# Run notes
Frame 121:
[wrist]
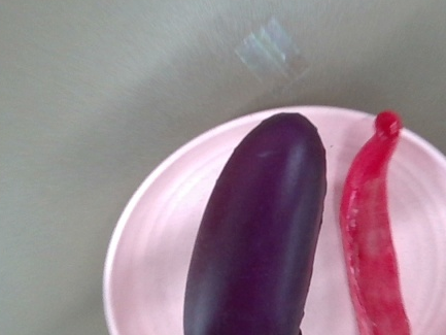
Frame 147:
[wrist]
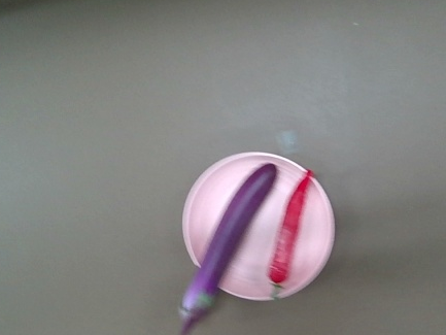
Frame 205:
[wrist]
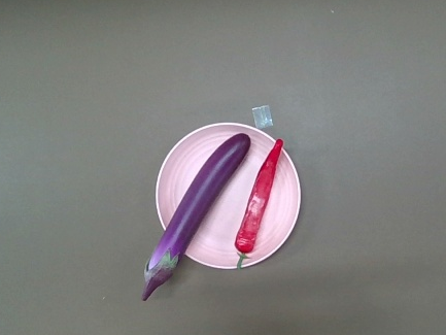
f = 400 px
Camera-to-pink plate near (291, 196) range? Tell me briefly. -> It's about 530mm away.
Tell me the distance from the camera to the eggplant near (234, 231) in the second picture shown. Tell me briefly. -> Roughly 506mm.
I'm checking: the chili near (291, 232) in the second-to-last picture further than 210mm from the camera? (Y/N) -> Y
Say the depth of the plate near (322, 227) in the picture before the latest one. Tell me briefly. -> 508mm from the camera.
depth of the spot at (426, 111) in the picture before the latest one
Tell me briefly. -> 493mm or so.
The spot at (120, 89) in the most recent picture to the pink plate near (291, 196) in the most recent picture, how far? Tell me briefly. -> I'd say 288mm.
